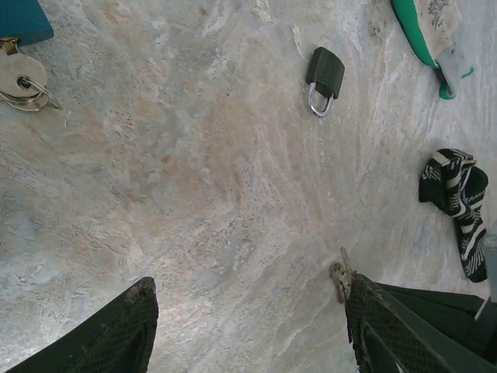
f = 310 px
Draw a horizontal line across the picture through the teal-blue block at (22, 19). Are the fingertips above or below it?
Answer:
below
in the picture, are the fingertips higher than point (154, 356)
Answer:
yes
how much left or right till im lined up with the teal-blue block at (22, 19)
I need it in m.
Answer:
left by 0.093 m
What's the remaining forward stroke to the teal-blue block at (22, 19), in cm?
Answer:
about 7.0 cm
